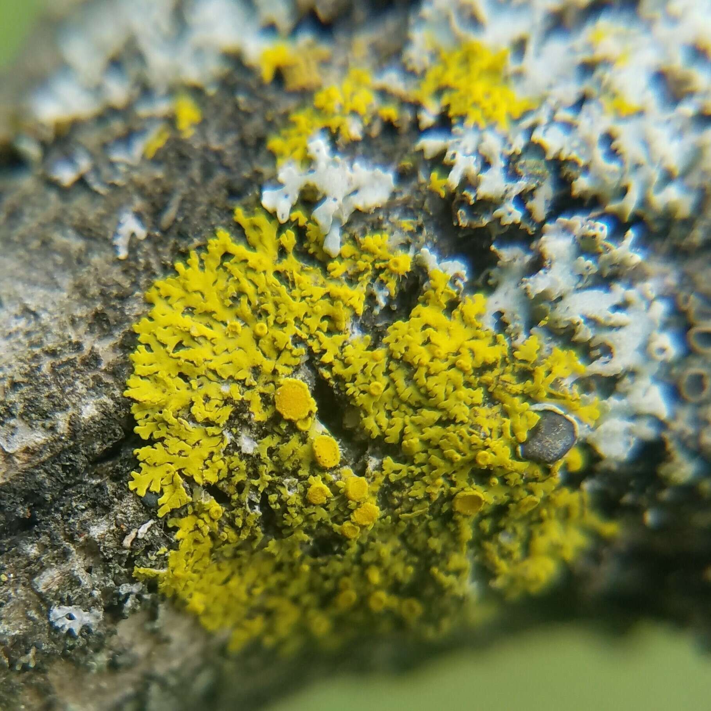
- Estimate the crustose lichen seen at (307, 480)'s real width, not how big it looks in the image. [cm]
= 1.4
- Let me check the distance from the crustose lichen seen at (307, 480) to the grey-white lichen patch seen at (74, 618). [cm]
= 0.8
